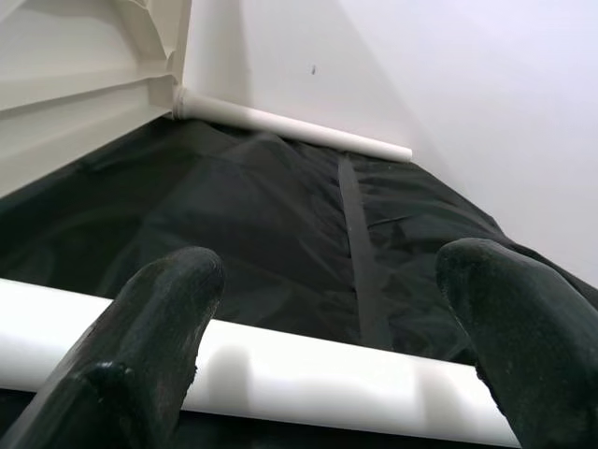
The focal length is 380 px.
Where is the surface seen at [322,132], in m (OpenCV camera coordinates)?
(0.036, -0.133, 0.577)

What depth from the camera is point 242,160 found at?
0.362 m

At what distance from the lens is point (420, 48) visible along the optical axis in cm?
54.9

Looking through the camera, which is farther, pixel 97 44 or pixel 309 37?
pixel 309 37

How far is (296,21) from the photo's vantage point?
0.546m

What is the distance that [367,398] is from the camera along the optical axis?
143 millimetres

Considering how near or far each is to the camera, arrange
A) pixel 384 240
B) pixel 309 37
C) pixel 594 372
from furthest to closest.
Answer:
1. pixel 309 37
2. pixel 384 240
3. pixel 594 372

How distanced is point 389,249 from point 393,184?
0.560 ft

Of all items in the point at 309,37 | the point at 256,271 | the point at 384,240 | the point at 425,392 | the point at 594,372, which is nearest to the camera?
the point at 594,372

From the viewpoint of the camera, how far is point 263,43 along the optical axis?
0.560 metres

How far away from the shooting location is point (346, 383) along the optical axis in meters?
0.143

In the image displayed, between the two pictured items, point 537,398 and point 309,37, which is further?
point 309,37

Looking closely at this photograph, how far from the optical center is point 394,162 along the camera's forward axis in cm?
58.6

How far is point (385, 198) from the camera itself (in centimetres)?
41.5

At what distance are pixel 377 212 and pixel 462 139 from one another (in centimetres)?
30.3

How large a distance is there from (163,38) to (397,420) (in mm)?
447

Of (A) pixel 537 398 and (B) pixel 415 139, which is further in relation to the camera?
(B) pixel 415 139

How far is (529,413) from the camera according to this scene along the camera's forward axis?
6.8 centimetres

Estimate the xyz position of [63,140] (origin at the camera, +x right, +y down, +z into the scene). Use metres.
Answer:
(-0.197, -0.066, 0.314)

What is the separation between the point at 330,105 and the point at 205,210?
0.384 m

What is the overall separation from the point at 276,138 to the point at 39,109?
0.846ft

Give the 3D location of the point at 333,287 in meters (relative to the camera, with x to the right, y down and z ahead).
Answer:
(0.022, 0.043, 0.241)

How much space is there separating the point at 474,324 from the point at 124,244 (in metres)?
0.178
